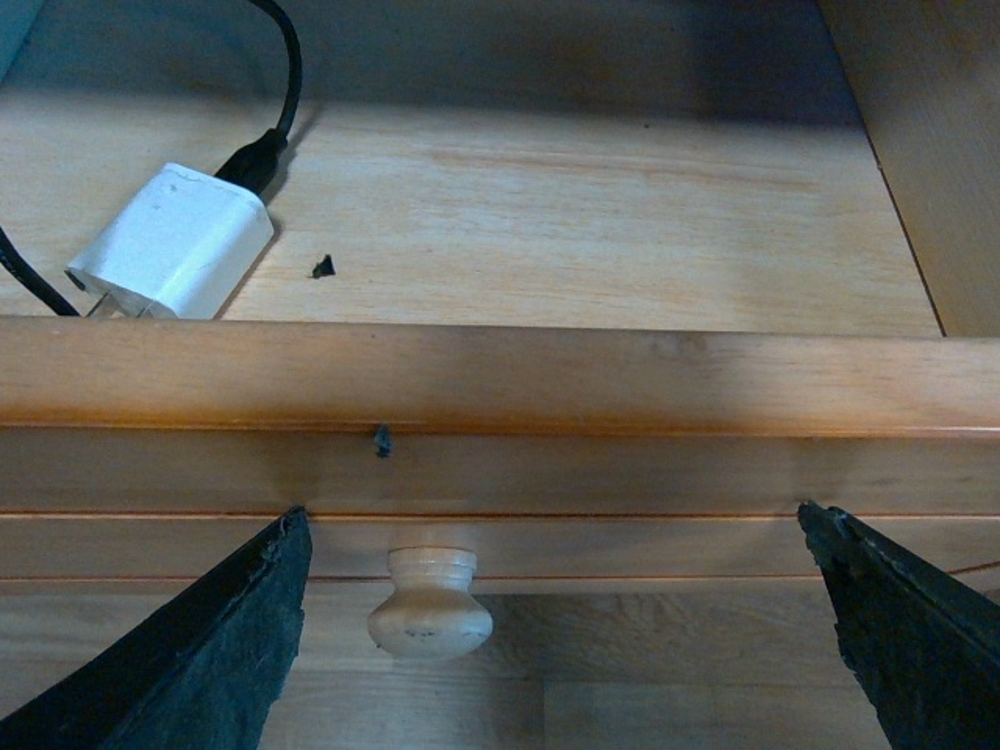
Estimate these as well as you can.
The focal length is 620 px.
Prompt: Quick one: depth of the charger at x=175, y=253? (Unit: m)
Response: 0.174 metres

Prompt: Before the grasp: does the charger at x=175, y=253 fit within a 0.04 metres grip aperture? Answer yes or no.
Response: No

